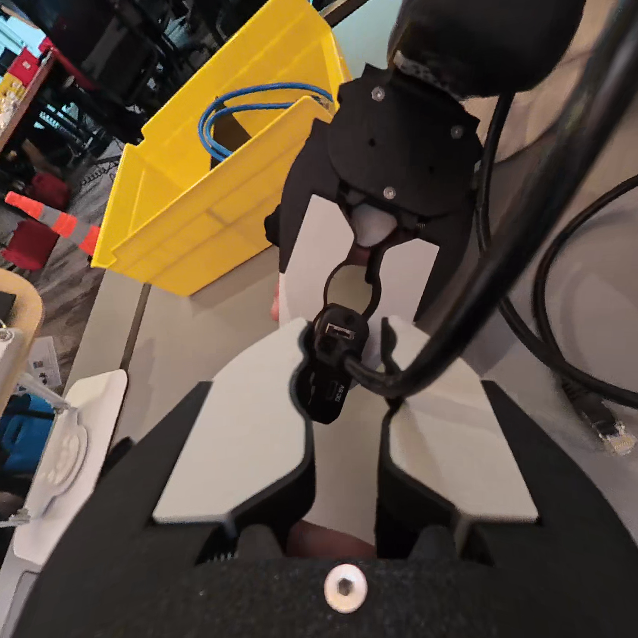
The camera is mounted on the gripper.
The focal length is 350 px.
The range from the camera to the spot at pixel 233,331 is 37.5 cm.
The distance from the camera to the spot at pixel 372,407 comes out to 24.0 cm.
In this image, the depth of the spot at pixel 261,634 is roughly 4.2 cm.
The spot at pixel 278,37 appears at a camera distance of 40.9 cm.
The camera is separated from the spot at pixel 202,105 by 46.1 cm.
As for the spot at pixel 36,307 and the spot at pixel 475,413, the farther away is the spot at pixel 36,307.
